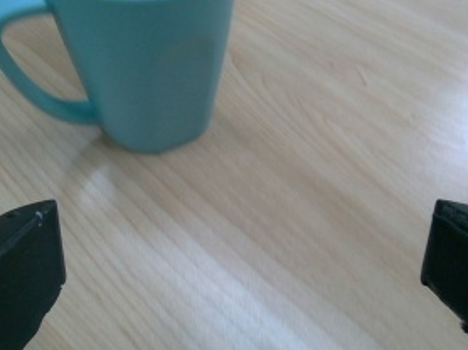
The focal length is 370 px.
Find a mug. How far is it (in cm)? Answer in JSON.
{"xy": [143, 41], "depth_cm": 15.0}
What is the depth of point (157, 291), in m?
0.18
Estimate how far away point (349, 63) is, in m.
0.28
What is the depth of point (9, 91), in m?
0.24
